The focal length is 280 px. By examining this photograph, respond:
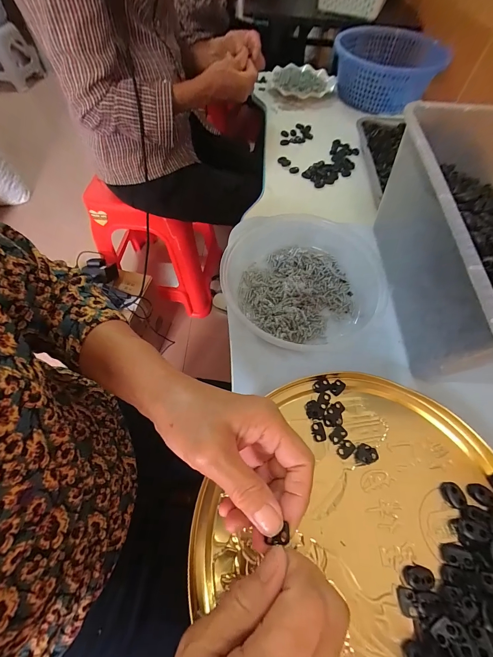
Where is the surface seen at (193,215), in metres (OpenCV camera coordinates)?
(-0.133, -0.286, 0.705)

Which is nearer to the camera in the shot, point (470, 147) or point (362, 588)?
point (362, 588)

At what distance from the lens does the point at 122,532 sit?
0.324m

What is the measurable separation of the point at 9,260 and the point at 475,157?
55.0cm

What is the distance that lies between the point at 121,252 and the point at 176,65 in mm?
794

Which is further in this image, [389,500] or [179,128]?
[179,128]

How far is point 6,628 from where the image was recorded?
21.1 cm

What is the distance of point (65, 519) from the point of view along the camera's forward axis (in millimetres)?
250

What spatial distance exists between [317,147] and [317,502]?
0.683 meters

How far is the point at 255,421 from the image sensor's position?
0.621 feet

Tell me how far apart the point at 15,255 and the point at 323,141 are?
0.661 metres

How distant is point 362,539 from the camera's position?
246 millimetres

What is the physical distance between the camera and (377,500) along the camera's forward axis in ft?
0.848

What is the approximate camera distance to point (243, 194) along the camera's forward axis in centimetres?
62.9

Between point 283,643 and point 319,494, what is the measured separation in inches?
5.48

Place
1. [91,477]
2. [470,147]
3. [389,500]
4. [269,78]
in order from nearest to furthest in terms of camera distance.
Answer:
1. [389,500]
2. [91,477]
3. [470,147]
4. [269,78]

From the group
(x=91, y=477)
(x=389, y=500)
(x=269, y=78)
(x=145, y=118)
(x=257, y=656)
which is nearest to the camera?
(x=257, y=656)

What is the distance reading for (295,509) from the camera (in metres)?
0.178

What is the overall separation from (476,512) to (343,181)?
0.568m

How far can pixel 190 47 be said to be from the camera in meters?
0.664

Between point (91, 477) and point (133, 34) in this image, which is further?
point (133, 34)

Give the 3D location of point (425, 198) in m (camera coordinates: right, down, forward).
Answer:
(0.217, -0.158, 0.340)

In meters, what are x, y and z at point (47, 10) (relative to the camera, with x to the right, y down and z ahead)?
(-0.311, -0.500, 0.440)
